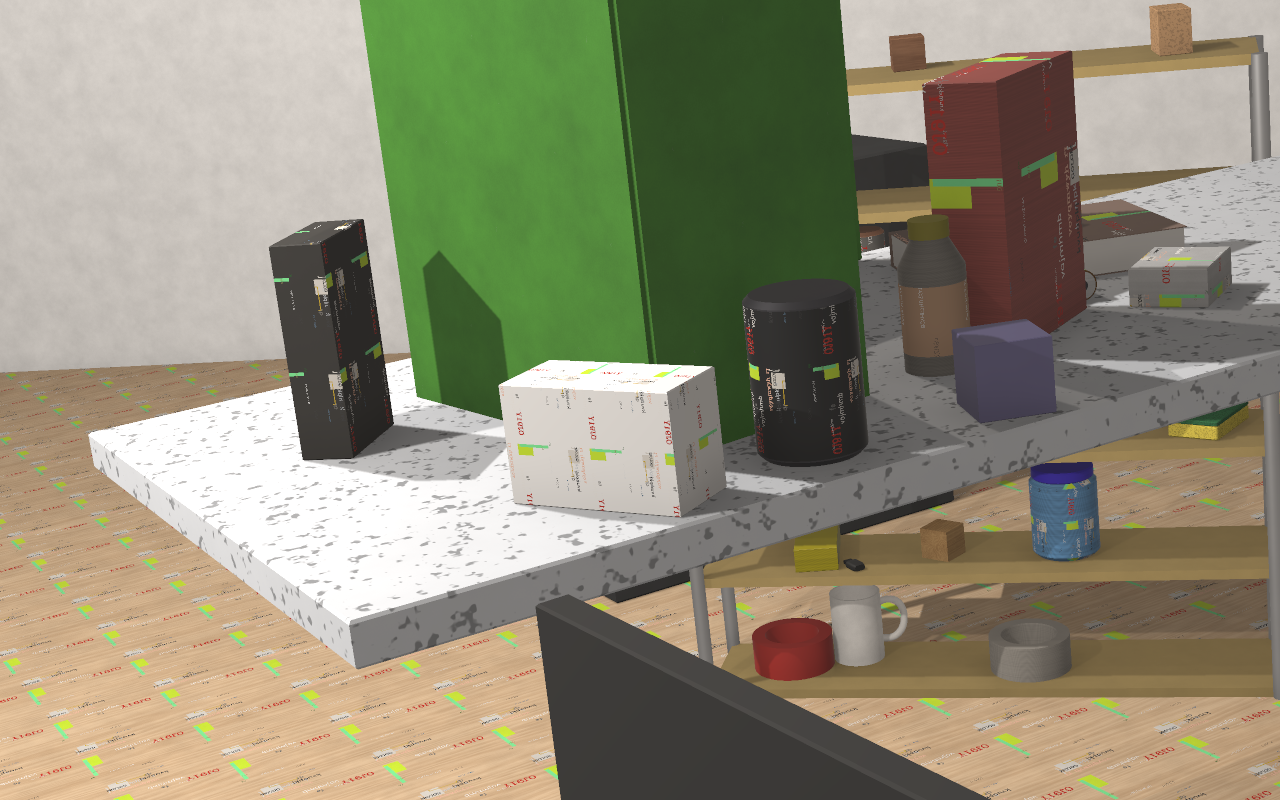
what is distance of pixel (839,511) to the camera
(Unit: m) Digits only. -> 1.34
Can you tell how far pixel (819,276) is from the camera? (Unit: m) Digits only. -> 1.47
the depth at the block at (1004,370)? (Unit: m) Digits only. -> 1.42
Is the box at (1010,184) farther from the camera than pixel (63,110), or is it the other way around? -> pixel (63,110)
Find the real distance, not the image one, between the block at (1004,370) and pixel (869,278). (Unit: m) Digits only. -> 0.48
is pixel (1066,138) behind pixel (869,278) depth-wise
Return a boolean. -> false
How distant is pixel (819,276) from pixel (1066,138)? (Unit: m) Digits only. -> 0.29
